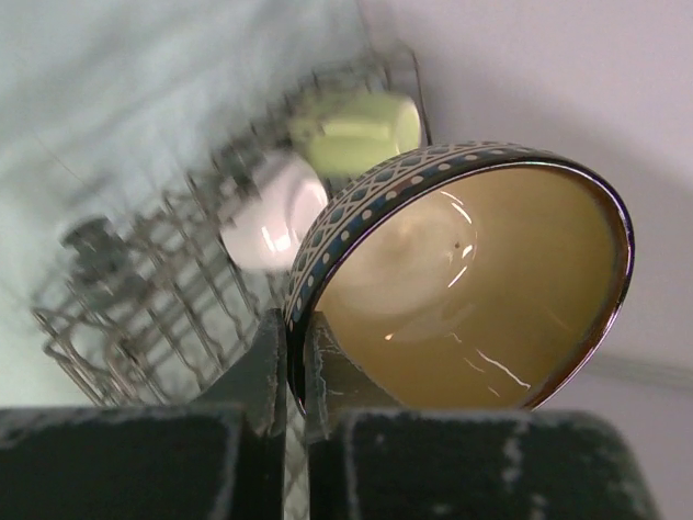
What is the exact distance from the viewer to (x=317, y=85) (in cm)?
49.7

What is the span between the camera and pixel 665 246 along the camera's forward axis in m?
0.681

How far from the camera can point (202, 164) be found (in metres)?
0.369

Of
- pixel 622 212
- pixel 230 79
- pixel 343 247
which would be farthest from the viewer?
pixel 230 79

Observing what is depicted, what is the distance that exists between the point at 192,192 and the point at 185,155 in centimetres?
2.9

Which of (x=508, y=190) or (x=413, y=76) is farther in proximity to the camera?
(x=413, y=76)

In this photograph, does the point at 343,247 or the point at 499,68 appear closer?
the point at 343,247

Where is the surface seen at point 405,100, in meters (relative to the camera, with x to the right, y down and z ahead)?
(0.052, -0.145, 0.433)

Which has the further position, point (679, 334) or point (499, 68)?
point (679, 334)

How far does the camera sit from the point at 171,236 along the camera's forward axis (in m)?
0.346

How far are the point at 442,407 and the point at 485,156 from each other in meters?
0.092

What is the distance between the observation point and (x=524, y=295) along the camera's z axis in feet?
0.564

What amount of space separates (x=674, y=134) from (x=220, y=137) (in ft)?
1.635

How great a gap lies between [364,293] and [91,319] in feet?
0.715

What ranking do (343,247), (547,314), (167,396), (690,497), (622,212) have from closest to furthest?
(343,247) → (622,212) → (547,314) → (167,396) → (690,497)

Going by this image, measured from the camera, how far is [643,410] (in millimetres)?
903

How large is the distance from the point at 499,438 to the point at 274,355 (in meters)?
0.072

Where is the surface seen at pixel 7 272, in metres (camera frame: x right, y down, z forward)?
(-0.193, 0.007, 0.250)

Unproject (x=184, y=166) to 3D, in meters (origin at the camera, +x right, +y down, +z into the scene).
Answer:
(-0.126, -0.072, 0.355)

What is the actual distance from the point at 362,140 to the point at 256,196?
11.4cm

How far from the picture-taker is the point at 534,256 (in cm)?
16.5

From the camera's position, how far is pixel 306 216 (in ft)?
1.296

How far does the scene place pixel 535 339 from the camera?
172mm
